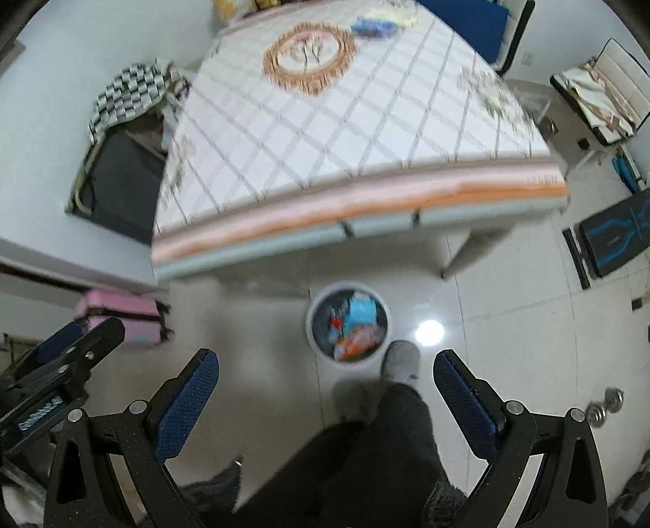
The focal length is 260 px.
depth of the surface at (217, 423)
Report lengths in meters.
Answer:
Looks like 0.96 meters.
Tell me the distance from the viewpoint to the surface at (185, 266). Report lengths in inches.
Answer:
Depth: 14 inches.
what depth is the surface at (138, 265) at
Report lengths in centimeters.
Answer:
Depth: 101 centimeters.
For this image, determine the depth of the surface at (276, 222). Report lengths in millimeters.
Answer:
Roughly 330 millimeters.
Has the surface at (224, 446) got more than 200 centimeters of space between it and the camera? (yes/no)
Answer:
no
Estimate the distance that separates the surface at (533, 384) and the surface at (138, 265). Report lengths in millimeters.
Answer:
~1842 millimeters
